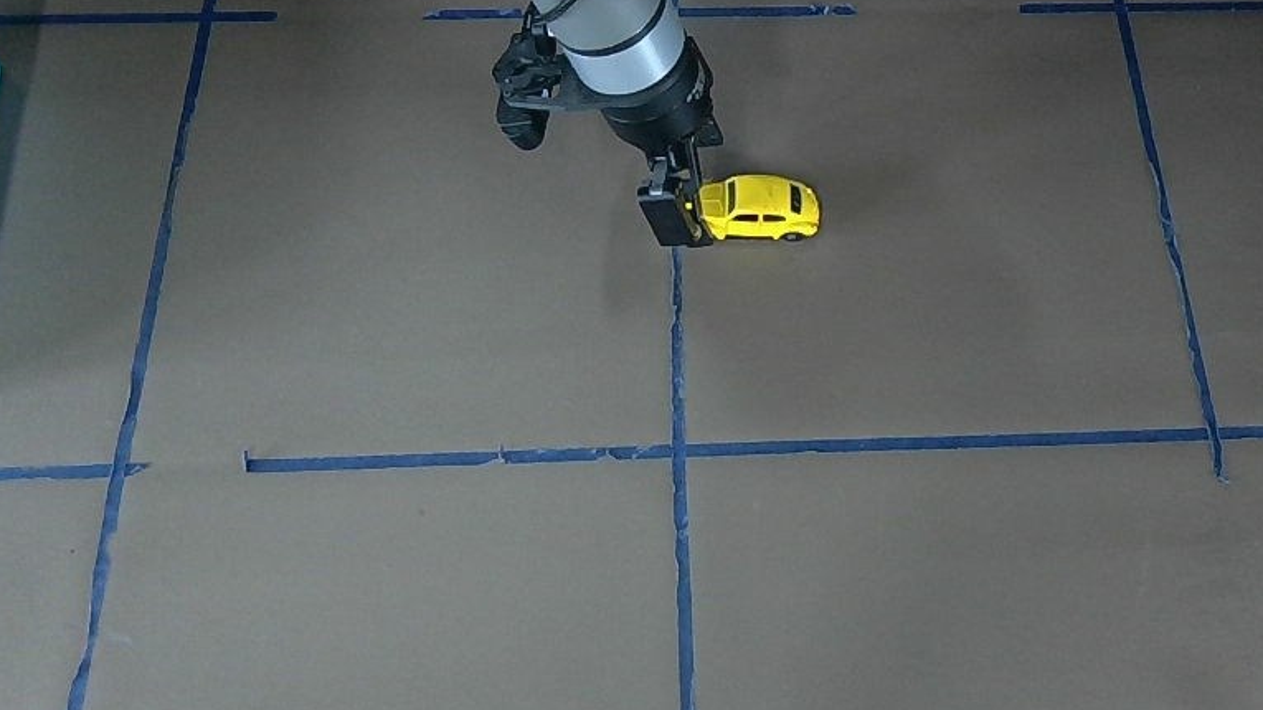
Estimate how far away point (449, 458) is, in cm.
82.1
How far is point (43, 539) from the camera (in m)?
0.79
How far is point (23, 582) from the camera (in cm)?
77.9
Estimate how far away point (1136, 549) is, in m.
0.82
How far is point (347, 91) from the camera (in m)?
0.95
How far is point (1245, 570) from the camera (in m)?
0.81
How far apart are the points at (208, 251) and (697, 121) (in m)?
0.41
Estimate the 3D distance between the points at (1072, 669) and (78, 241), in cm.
80.5
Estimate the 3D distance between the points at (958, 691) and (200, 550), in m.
0.53
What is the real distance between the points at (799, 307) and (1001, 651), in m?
0.29
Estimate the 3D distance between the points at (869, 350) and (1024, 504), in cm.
16.0
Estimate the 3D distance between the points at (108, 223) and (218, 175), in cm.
8.8
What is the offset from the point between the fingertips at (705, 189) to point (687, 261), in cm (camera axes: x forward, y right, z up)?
0.2, -1.4, -5.7
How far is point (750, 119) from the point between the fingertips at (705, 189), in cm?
9.6
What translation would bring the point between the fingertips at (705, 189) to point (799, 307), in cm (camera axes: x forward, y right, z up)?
-0.8, 7.3, -9.3
